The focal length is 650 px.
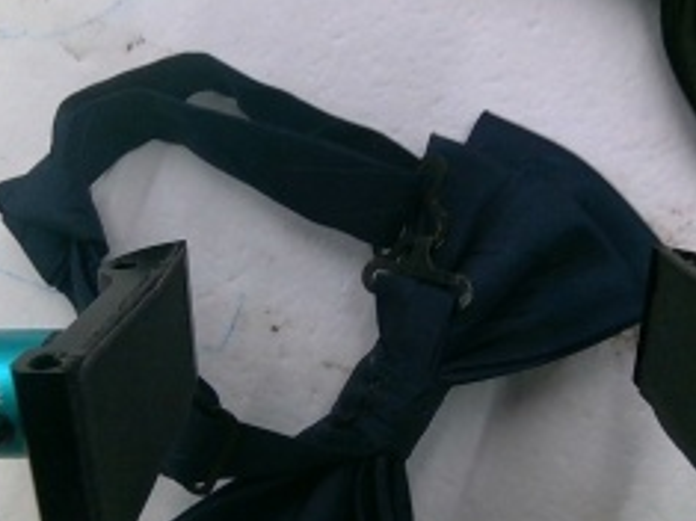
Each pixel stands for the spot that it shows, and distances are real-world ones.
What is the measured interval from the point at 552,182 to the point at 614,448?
2.11 inches

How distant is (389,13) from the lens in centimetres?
14.5

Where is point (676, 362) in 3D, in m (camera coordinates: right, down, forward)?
(0.045, 0.014, 0.088)

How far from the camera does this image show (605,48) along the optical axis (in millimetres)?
137

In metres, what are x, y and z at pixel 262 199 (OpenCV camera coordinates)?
(-0.019, -0.013, 0.142)

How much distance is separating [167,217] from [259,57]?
42 mm

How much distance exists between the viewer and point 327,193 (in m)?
0.13

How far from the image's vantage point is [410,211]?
0.13 m

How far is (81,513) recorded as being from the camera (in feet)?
0.22

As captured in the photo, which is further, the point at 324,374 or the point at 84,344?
the point at 324,374

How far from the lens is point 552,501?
0.412 feet

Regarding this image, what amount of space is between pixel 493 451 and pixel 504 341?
0.03 meters

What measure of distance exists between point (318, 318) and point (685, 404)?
0.239 ft

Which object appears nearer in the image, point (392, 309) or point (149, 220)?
point (392, 309)

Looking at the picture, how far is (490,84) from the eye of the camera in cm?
13.9

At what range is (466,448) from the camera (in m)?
0.13

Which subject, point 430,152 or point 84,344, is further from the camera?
point 430,152
